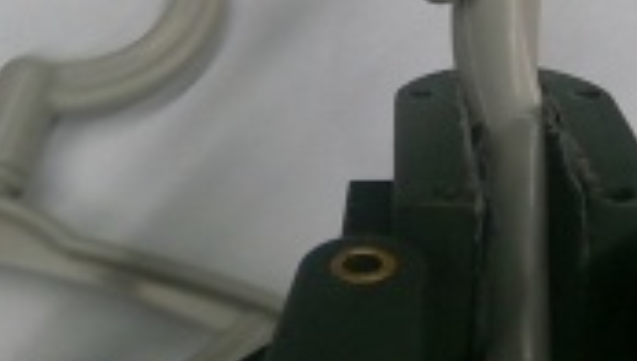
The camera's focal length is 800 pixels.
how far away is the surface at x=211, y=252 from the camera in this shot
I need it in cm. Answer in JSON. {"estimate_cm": 16.8}
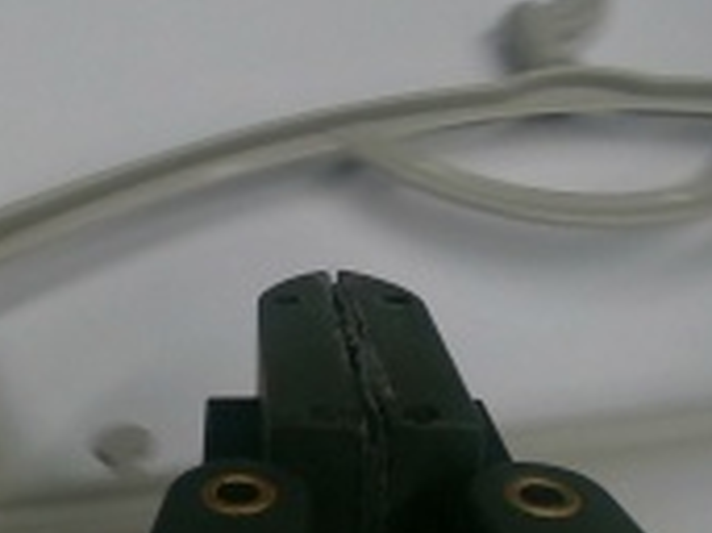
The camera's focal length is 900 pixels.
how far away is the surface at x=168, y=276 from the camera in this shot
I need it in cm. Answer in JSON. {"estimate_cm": 19.5}
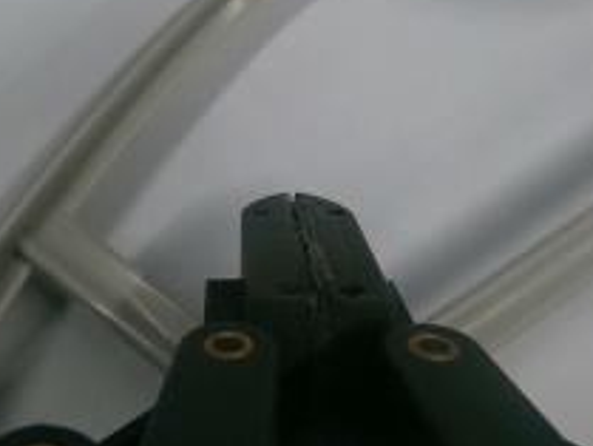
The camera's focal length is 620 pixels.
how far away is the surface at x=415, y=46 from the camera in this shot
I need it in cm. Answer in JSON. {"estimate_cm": 14.5}
